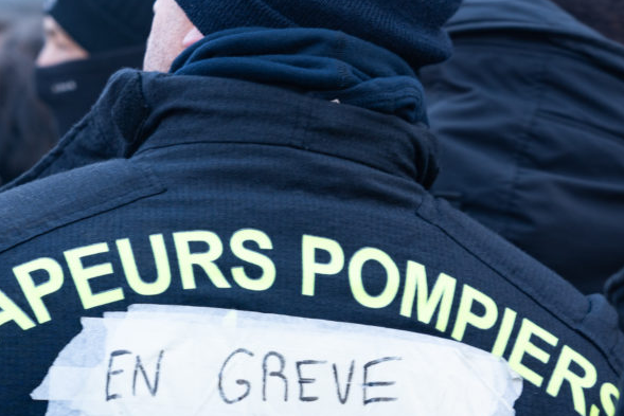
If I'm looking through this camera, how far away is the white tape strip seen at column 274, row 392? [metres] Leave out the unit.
1.168

